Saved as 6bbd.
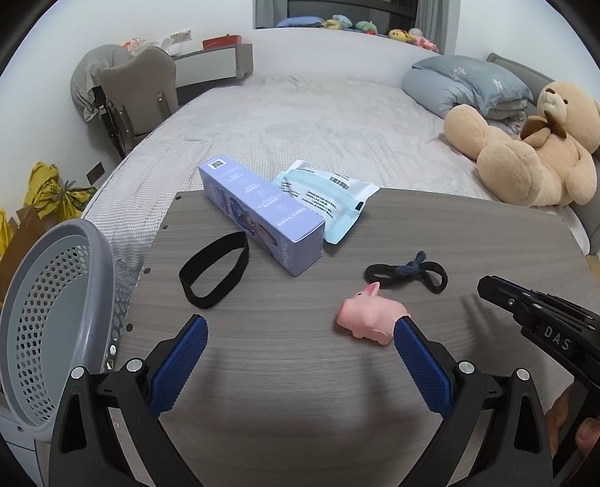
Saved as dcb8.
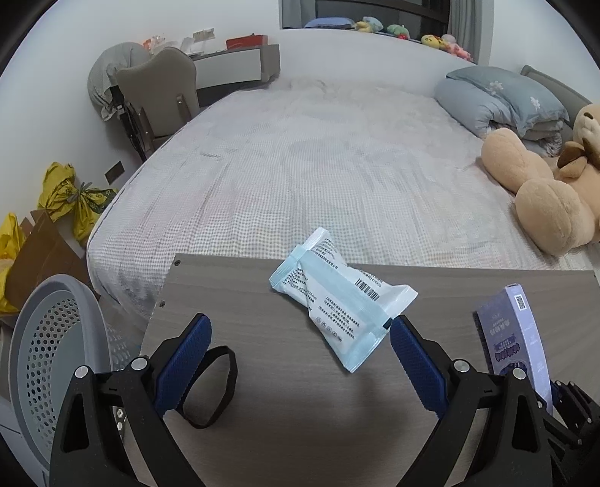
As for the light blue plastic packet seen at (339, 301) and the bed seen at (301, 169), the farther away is the bed.
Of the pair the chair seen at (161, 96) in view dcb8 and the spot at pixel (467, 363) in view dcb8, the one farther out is the chair seen at (161, 96) in view dcb8.
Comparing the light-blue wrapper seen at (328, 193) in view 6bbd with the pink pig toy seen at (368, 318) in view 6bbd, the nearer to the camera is the pink pig toy.
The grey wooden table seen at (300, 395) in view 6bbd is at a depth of 12 cm.
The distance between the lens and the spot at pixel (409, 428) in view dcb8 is 12 cm.
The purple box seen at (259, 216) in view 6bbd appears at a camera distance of 17 cm.
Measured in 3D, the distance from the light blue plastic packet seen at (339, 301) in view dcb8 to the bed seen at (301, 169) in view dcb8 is 39 cm.
